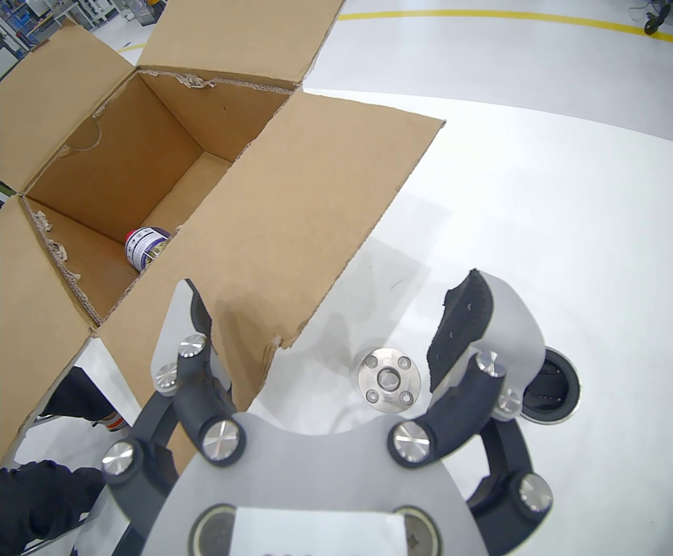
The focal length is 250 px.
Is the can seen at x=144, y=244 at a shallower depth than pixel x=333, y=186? No
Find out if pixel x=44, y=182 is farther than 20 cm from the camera Yes
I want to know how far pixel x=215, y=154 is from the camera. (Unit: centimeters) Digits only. 43
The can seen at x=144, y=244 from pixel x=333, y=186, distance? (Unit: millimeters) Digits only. 280
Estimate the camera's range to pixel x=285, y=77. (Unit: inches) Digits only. 8
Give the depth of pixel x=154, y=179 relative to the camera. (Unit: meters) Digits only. 0.41
